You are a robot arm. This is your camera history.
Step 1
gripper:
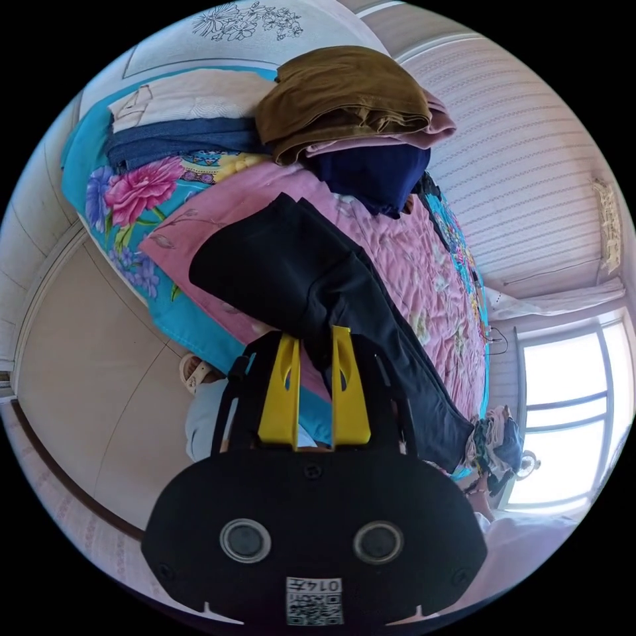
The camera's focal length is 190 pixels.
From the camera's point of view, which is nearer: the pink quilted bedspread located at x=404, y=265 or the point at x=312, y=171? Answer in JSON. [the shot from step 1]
{"value": "point at x=312, y=171"}
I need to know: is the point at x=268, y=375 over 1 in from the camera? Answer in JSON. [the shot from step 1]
{"value": true}
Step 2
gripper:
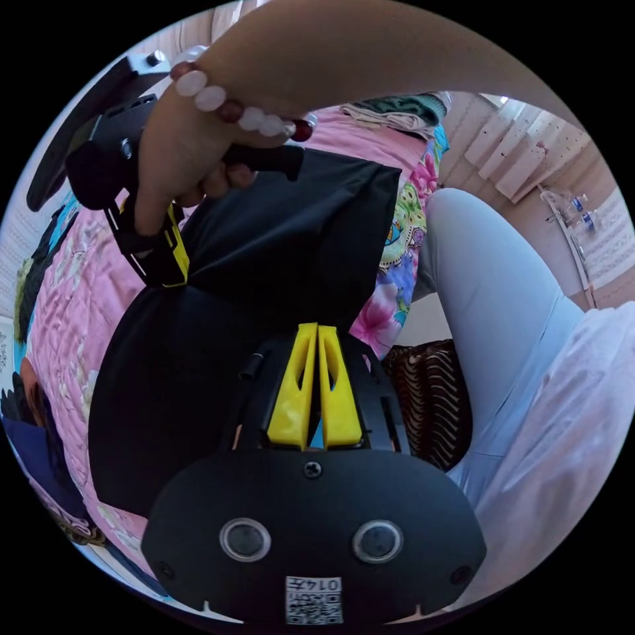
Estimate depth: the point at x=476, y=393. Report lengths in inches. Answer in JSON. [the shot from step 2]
{"value_in": 7.8}
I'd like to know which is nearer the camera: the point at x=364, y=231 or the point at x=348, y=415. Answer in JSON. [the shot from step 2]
{"value": "point at x=348, y=415"}
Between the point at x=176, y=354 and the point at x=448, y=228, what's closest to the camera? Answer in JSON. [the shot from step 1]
{"value": "point at x=176, y=354"}
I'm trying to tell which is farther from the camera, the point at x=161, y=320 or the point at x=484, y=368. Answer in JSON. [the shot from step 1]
{"value": "point at x=484, y=368"}
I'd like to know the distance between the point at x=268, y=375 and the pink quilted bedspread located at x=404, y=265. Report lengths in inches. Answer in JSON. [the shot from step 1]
{"value_in": 17.1}
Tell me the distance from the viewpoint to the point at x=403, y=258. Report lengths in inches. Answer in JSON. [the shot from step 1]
{"value_in": 16.7}
